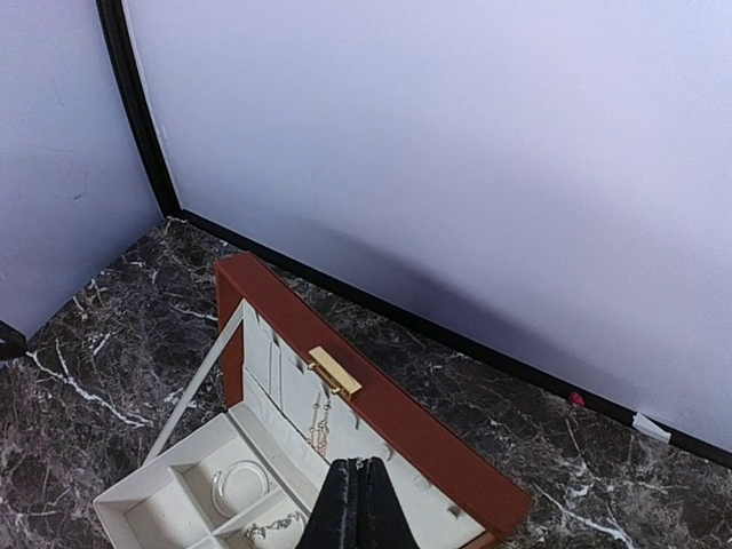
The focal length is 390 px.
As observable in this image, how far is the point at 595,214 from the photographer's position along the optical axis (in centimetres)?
28.8

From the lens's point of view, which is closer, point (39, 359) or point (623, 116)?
point (623, 116)

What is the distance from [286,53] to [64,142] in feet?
1.270

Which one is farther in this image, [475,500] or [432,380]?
[432,380]

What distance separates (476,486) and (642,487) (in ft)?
1.136

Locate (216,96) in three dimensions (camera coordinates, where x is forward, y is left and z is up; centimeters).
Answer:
(44.9, 17.8, 23.0)

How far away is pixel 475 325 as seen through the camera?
46.4 centimetres

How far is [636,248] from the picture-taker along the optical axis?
281 mm

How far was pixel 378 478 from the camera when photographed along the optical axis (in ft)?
0.264

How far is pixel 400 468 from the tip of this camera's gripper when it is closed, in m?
0.123

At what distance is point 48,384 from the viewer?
0.409 meters

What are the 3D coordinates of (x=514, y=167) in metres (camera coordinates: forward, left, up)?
(0.308, -0.136, 0.092)

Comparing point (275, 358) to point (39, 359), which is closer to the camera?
point (275, 358)

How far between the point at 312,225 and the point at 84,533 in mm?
473

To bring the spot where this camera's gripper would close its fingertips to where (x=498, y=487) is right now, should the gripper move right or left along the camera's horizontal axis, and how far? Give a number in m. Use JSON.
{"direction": "right", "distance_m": 0.064}

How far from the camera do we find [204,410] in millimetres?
403

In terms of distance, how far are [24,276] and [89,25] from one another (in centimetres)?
39.6

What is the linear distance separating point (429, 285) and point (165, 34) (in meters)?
0.485

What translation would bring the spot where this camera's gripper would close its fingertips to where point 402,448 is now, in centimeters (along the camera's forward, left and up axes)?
(7.2, -2.1, -2.7)

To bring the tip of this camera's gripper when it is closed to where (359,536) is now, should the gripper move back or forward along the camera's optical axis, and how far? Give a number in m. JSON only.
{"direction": "back", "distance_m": 0.027}

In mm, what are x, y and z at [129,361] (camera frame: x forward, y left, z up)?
(442, 292, -112)

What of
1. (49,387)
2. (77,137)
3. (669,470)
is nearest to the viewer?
(669,470)

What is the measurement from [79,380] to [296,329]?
407 mm

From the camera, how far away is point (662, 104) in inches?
7.94

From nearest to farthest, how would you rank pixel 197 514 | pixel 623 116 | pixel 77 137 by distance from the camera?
pixel 623 116, pixel 197 514, pixel 77 137

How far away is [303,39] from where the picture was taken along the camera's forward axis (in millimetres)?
333

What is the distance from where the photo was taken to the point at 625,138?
0.774 ft
